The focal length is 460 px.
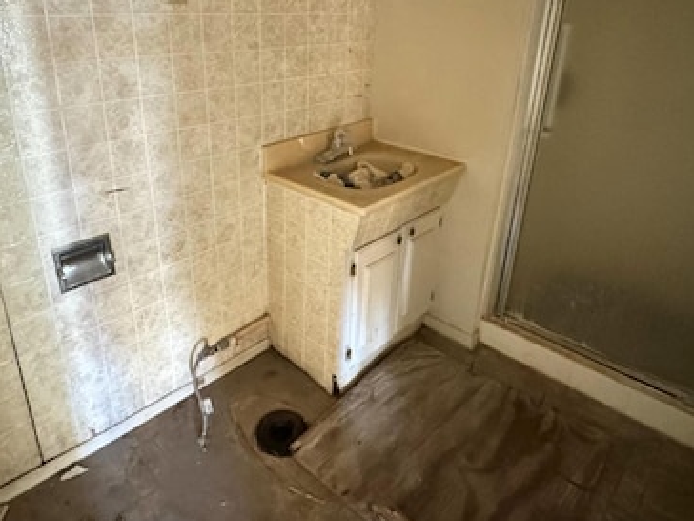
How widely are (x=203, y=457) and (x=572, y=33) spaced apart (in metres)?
2.10

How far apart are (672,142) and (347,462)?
64.4 inches

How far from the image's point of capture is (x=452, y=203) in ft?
6.93

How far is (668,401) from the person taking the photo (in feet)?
6.33

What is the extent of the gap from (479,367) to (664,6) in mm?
1573

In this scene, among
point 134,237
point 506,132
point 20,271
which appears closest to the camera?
point 20,271

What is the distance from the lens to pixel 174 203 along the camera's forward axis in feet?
5.19

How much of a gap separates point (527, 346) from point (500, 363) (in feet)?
0.46

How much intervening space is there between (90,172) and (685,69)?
2035mm

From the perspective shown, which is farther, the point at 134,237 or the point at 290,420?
the point at 290,420

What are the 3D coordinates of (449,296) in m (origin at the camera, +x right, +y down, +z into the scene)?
(0.46, 0.14, 2.31)

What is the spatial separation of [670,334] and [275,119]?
178cm

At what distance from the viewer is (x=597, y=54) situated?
1.76 meters

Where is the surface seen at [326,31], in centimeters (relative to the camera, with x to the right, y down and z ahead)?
(-9, -98, 182)

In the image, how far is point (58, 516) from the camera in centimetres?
150

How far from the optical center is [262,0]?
1529mm

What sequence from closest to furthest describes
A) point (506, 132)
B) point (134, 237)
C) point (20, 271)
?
point (20, 271) < point (134, 237) < point (506, 132)

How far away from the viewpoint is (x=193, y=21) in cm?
137

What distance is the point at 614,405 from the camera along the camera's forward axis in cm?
205

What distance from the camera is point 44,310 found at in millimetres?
1381

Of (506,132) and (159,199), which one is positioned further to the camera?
(506,132)

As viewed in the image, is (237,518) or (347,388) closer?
(237,518)

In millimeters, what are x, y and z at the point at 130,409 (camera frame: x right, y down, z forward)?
(-838, 544, 1778)
